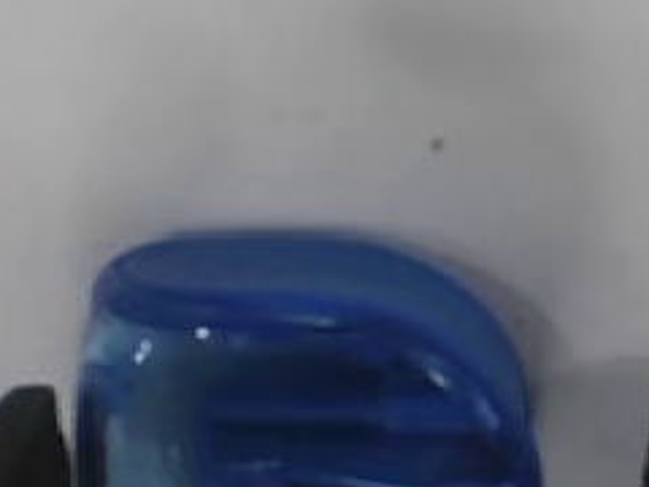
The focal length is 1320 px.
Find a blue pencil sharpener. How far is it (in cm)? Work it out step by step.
Position in the image: (306, 461)
Edges: (77, 457), (539, 457)
Size in the image = 539 - 77 = 462 px
True size ≈ 4.0 cm
Depth = focal length × true size / size in the image = 1320 × 4.0 / 462 = 11.4 cm
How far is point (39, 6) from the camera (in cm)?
12.0
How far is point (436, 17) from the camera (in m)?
0.117
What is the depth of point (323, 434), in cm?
11.1
